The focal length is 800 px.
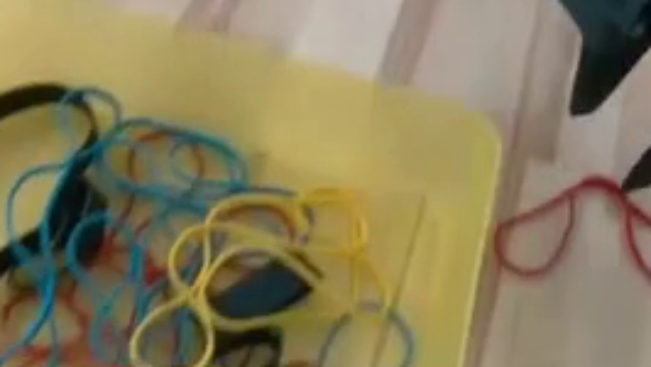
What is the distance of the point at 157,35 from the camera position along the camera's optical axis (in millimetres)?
344

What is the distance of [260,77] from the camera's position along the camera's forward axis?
35.1 cm

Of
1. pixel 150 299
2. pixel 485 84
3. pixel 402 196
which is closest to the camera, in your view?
pixel 150 299

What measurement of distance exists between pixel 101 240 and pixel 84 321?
0.036 m

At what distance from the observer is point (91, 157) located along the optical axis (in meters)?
0.363

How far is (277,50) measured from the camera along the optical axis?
0.421 metres

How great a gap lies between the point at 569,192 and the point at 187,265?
192 millimetres

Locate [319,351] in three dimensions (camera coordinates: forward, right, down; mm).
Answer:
(337, -2, 72)

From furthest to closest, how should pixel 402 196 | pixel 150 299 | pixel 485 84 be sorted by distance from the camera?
1. pixel 485 84
2. pixel 402 196
3. pixel 150 299

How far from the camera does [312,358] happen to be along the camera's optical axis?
0.335m

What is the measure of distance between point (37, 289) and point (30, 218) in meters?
0.035

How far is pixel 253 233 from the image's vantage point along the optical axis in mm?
360

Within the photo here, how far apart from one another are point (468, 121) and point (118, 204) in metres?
0.158

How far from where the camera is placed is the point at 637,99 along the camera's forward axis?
1.426 ft

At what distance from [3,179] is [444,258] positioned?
200 millimetres

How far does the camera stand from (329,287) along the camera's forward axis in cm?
35.3

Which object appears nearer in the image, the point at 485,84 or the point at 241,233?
the point at 241,233

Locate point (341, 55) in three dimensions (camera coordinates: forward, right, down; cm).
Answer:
(42.5, 0.9, -6.6)

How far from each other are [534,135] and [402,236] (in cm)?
9.8

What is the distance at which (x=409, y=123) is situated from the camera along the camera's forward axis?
1.149 feet

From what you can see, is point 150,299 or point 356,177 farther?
point 356,177

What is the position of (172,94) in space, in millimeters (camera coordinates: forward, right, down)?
(388, -71, -41)
